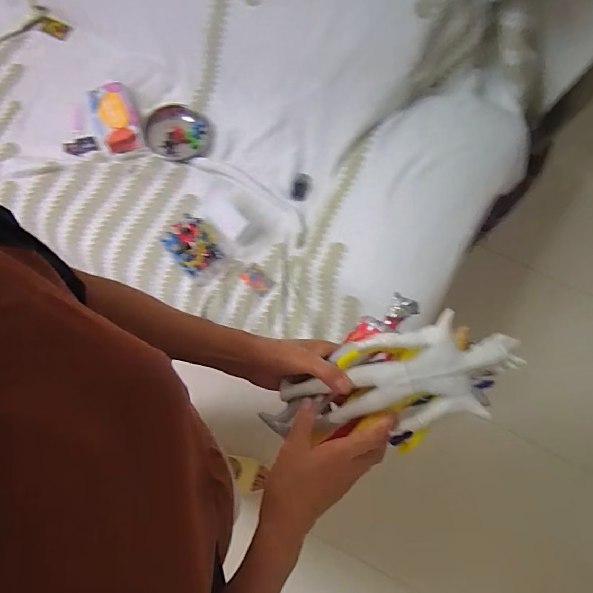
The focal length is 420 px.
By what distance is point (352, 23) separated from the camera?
1023mm

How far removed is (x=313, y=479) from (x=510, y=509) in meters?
1.797

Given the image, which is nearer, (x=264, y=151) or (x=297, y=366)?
(x=297, y=366)

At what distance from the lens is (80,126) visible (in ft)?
3.925

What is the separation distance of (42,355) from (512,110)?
1.234 m

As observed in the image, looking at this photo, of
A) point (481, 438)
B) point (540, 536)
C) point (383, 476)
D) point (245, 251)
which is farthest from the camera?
point (383, 476)

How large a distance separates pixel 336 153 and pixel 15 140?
0.905 m

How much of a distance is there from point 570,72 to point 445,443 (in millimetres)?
1512

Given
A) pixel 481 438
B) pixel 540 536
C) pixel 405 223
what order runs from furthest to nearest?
pixel 481 438 → pixel 540 536 → pixel 405 223

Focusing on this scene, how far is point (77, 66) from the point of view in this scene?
128.2cm

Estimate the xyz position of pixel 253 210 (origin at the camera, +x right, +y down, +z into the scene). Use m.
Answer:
(-0.125, -0.236, 1.193)

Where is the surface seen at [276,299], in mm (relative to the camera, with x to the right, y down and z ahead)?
(-55, 9, 1126)

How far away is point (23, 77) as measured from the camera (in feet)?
4.031

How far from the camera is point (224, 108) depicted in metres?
1.231

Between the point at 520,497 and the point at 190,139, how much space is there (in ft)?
6.086

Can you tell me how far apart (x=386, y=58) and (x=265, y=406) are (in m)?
1.036

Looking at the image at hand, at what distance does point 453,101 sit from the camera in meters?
1.135

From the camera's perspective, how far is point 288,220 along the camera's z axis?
1.190 m

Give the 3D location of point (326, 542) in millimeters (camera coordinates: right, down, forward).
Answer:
(149, 1247, 2070)

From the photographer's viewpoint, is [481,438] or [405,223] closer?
[405,223]

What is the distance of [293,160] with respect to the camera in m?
1.219

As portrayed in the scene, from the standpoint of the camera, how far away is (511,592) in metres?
1.638

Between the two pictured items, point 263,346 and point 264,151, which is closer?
point 263,346
